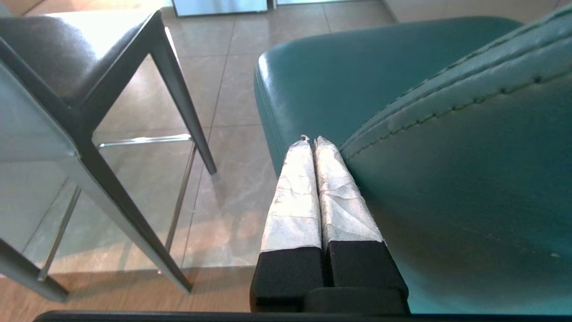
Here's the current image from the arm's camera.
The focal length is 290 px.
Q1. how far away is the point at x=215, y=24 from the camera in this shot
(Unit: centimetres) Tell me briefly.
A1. Measured from the camera, the point at x=215, y=24 is 193.9 centimetres away.

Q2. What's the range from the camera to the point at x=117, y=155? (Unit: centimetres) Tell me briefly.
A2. The distance from the camera to the point at x=117, y=155 is 117.2 centimetres.

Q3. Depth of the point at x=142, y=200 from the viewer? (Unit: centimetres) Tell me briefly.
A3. From the lens, the point at x=142, y=200 is about 102.5 centimetres away.

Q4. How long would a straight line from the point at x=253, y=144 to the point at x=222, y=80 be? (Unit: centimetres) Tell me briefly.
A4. The point at x=253, y=144 and the point at x=222, y=80 sit about 51.3 centimetres from each other.

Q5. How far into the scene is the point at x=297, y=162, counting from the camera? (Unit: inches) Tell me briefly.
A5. The point at x=297, y=162 is at a depth of 4.7 inches.

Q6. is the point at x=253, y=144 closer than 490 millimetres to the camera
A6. No

